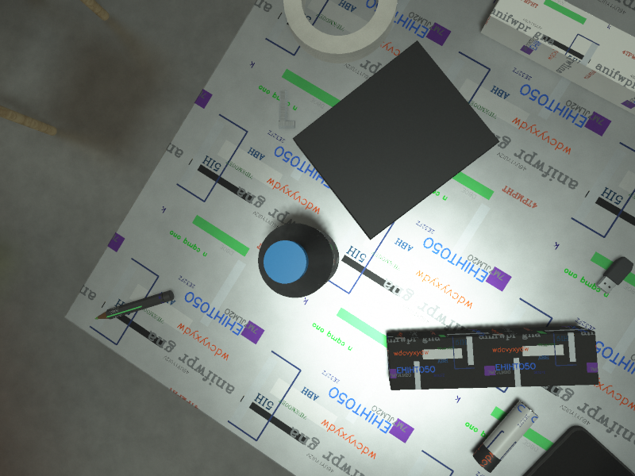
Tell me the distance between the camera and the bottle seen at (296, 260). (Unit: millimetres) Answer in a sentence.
The image puts the bottle seen at (296, 260) at a depth of 329 millimetres.

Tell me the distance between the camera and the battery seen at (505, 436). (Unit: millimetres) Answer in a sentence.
The image puts the battery seen at (505, 436) at a depth of 443 millimetres.

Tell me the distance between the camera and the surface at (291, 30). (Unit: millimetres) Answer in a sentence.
The image puts the surface at (291, 30) at a depth of 476 millimetres.

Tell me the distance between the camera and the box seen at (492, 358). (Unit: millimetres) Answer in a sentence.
The image puts the box seen at (492, 358) at a depth of 431 millimetres.

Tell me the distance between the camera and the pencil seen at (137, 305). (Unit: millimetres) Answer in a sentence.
The image puts the pencil seen at (137, 305) at a depth of 491 millimetres.

